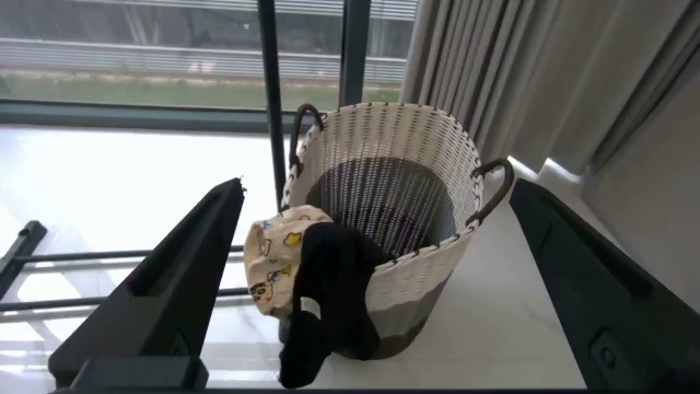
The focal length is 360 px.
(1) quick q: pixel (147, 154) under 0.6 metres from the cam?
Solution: no
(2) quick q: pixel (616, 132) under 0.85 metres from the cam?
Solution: no
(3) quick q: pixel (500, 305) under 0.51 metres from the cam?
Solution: no
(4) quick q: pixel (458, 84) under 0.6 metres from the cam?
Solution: no
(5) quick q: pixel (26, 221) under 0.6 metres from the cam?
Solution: no
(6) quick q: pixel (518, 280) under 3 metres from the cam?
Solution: yes
